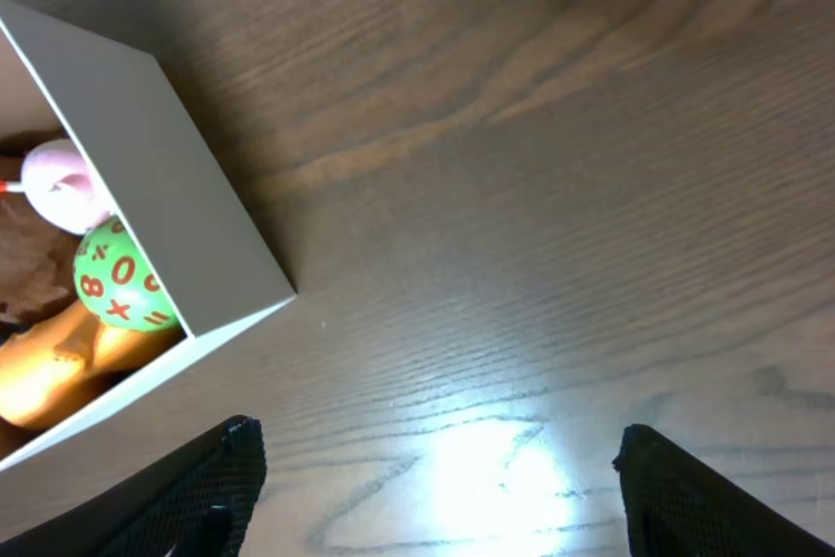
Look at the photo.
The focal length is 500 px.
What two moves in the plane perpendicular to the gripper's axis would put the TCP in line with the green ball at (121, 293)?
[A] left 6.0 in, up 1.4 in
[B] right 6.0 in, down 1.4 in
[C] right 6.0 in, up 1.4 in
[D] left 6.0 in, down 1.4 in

[D] left 6.0 in, down 1.4 in

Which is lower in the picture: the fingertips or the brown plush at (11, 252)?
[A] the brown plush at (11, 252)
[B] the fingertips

[B] the fingertips

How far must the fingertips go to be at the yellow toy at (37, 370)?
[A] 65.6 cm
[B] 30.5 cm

[B] 30.5 cm

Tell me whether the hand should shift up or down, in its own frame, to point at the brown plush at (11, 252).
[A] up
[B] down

[B] down

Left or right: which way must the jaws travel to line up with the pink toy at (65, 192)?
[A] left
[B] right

[A] left

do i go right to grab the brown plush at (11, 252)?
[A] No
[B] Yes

[A] No

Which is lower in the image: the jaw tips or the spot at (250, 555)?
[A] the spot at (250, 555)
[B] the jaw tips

[A] the spot at (250, 555)

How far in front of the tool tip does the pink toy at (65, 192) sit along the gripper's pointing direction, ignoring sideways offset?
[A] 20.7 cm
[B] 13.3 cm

[A] 20.7 cm

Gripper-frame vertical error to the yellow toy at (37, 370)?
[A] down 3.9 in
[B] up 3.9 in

[A] down 3.9 in

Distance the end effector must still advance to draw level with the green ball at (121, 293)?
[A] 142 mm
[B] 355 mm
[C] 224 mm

[A] 142 mm

